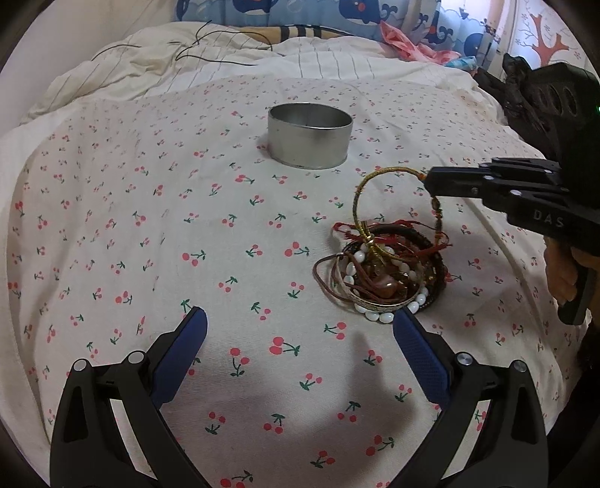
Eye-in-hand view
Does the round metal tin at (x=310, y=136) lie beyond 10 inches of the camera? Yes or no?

no

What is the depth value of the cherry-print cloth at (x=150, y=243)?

6.8 inches

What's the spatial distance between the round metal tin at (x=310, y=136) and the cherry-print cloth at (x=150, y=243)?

7.2 inches

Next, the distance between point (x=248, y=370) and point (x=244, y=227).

4.4 inches

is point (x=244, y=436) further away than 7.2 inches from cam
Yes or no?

no

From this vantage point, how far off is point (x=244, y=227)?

7.4 inches

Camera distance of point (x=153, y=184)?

8.4 inches

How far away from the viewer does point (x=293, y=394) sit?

4.4 inches

